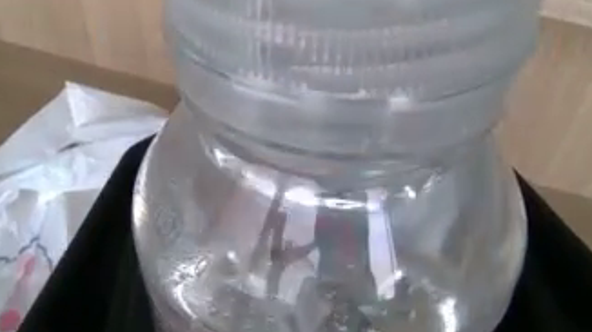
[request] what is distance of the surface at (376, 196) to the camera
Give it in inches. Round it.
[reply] 3 in.
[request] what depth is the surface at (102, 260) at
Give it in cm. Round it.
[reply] 9 cm.
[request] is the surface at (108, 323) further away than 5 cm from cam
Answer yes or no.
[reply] Yes.
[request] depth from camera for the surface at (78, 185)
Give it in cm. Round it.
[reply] 38 cm.
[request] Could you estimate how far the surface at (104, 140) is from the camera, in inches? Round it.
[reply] 15 in.
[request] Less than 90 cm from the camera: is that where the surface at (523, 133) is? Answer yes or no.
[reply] Yes.
